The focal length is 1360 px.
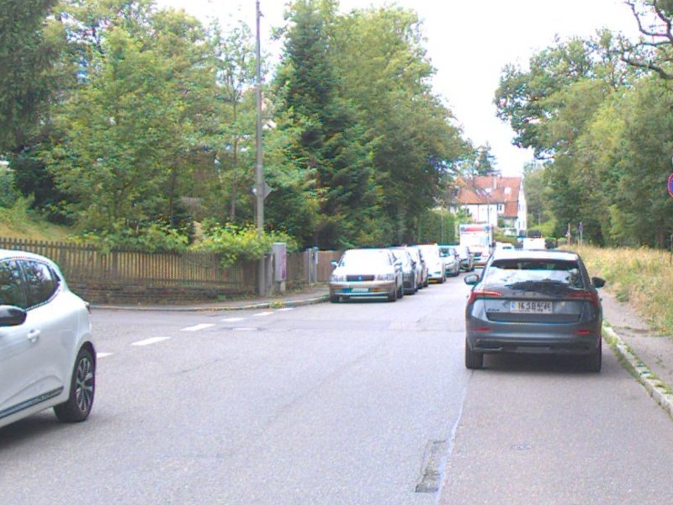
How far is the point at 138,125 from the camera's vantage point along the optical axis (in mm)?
31354

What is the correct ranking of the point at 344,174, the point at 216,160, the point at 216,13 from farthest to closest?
1. the point at 344,174
2. the point at 216,160
3. the point at 216,13

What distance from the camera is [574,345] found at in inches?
620

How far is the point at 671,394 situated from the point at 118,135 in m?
20.2

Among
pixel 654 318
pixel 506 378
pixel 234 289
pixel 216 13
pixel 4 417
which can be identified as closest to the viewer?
pixel 4 417

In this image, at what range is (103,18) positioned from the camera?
125 feet

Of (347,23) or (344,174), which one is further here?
(347,23)

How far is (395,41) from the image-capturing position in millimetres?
65195

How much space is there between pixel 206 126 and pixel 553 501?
30094 millimetres

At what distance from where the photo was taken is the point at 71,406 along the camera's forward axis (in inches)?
465

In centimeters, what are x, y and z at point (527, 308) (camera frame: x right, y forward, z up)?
(225, 1591, -63)

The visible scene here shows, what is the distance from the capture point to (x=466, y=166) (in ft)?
238

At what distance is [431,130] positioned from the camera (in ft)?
228

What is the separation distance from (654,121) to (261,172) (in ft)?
97.5

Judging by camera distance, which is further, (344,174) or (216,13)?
(344,174)

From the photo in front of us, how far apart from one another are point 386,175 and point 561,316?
49.5m

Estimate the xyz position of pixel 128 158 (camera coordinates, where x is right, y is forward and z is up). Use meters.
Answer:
(-4.60, 31.27, 2.00)

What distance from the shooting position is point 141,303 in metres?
31.2

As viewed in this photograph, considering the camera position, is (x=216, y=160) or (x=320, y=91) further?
(x=320, y=91)

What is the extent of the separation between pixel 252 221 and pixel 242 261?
7.41m

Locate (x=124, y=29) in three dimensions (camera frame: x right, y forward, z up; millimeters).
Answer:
(-5706, 38244, 5797)

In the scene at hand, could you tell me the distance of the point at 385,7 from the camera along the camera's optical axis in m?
80.2

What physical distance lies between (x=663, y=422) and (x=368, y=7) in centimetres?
6979
